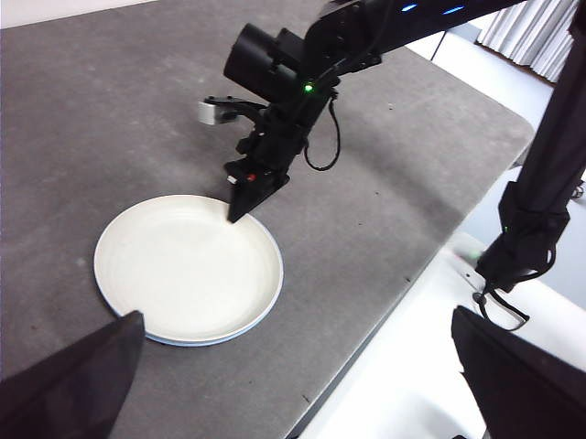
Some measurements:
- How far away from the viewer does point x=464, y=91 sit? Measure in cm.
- About 99.0 cm
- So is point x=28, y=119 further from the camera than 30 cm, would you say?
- Yes
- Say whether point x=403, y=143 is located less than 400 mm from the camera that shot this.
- No
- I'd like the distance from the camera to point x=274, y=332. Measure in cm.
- About 47.3 cm
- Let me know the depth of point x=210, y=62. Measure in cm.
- About 81.4 cm
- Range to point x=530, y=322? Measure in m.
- About 0.563 m
